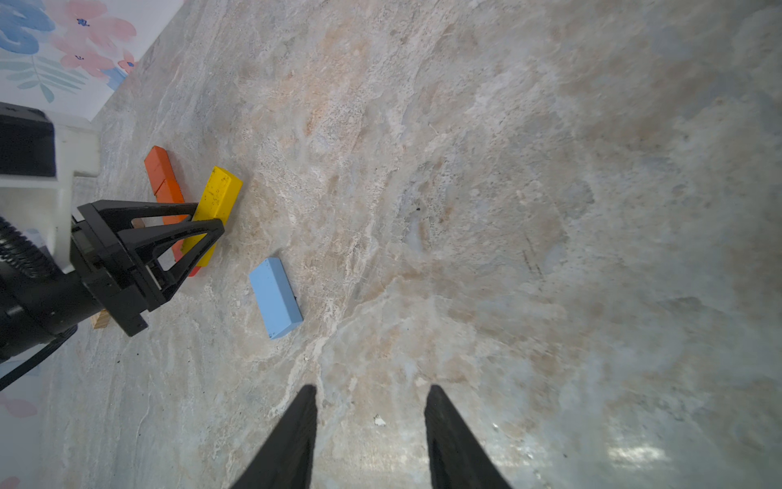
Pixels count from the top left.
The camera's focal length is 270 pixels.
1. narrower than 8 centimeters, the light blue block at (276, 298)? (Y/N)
Y
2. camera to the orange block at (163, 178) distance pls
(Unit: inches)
13.5 inches
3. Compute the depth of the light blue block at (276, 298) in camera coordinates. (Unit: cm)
23.5 centimeters
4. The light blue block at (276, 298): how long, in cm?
6.3 centimeters
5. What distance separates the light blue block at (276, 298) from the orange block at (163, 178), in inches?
9.5 inches
